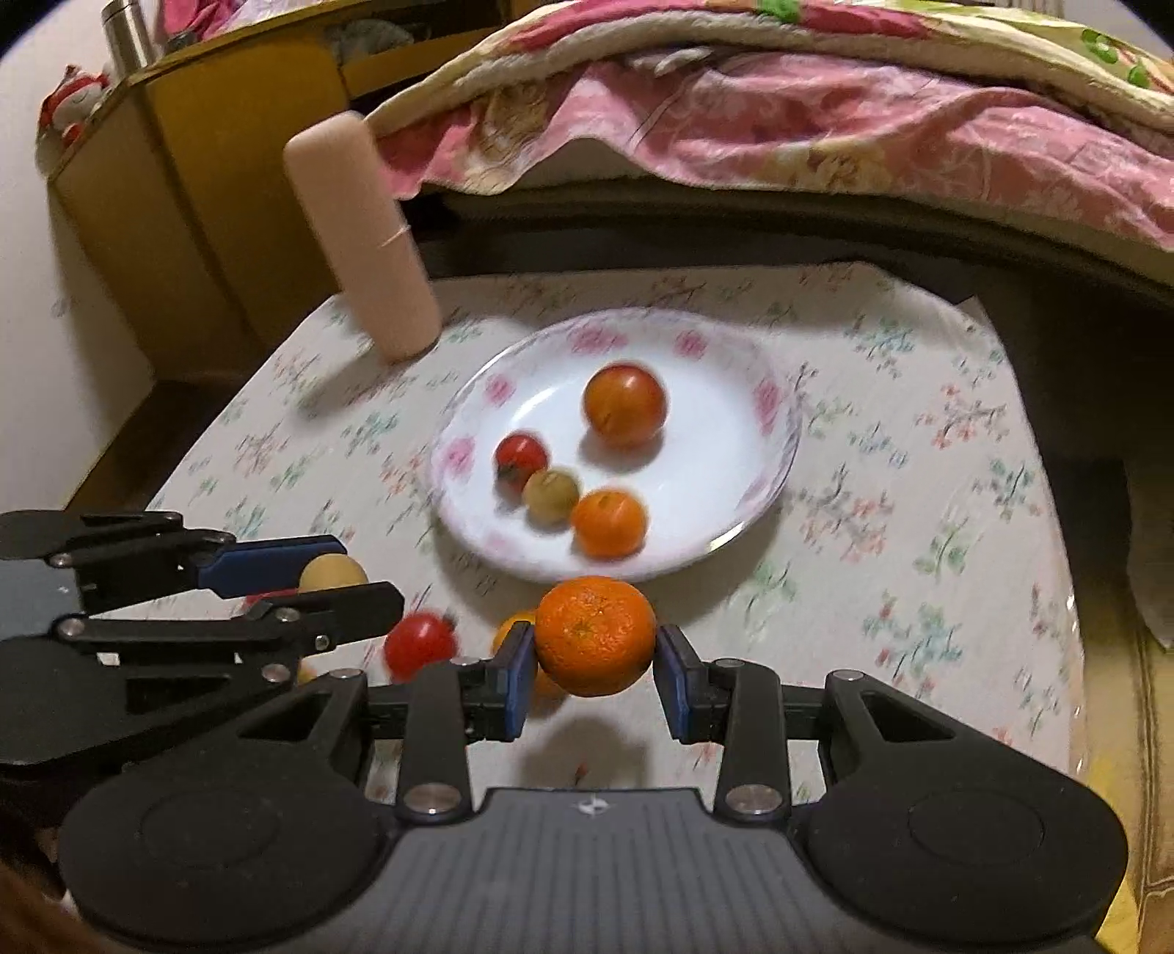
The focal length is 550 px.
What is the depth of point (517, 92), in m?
0.321
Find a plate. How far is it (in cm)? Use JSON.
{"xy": [734, 470], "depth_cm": 25.9}
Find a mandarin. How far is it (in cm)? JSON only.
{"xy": [595, 635], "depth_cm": 13.4}
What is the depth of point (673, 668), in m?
0.112
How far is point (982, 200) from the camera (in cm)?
24.8
